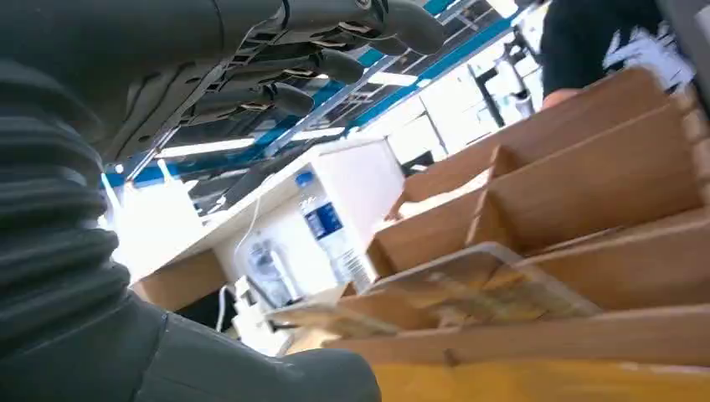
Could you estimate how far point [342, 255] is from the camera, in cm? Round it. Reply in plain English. Point [342, 255] is at a depth of 56 centimetres.
